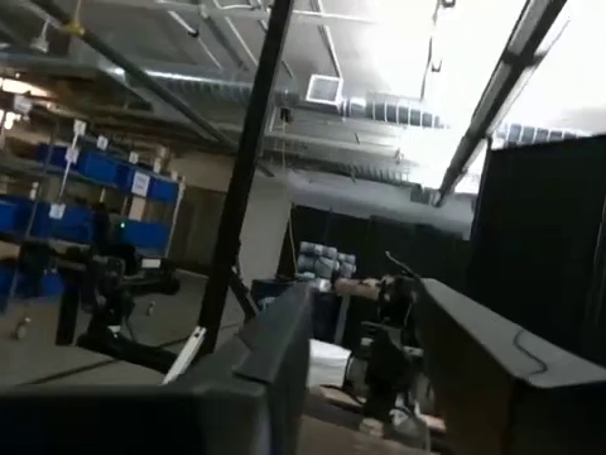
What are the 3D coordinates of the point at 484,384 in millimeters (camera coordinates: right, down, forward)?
(30, 26, 66)

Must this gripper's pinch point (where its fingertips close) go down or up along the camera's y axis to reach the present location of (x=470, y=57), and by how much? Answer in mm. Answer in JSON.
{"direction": "up", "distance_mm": 1215}

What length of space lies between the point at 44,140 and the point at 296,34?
90.11 inches

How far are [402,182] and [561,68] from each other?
212.1 cm

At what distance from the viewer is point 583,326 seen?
1234 millimetres

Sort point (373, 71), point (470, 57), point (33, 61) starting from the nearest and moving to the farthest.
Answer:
point (470, 57) → point (373, 71) → point (33, 61)

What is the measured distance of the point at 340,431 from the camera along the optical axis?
0.544 meters

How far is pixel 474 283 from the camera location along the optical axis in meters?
1.639

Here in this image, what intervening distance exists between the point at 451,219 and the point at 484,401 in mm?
4623

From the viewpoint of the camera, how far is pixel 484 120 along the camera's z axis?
2.503 metres

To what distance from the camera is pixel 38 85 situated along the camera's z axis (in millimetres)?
4154

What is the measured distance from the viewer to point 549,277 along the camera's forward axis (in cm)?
137.6

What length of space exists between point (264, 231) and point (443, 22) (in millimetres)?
2850

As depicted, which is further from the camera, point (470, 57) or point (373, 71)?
point (373, 71)

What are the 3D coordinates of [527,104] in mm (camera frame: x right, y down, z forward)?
(1689, -927, 2989)

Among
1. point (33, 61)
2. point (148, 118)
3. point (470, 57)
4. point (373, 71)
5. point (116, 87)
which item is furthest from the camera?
point (148, 118)

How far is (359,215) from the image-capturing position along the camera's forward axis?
14.986ft

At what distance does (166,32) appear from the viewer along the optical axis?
3.580 meters

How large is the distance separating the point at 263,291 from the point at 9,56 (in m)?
3.325

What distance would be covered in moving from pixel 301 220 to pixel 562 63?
109.73 inches

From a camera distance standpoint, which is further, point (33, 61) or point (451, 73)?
point (33, 61)

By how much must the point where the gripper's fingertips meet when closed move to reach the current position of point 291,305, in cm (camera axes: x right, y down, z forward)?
(-1.8, -0.2, -1.8)

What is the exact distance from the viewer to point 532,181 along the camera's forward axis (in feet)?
5.101

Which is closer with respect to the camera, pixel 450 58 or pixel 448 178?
pixel 450 58

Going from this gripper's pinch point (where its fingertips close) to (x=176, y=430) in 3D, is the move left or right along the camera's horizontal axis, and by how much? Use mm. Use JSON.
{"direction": "left", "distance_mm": 27}

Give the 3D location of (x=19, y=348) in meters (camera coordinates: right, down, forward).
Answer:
(-2.069, 0.882, 3.050)

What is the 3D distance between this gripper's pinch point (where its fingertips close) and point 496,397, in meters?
0.049
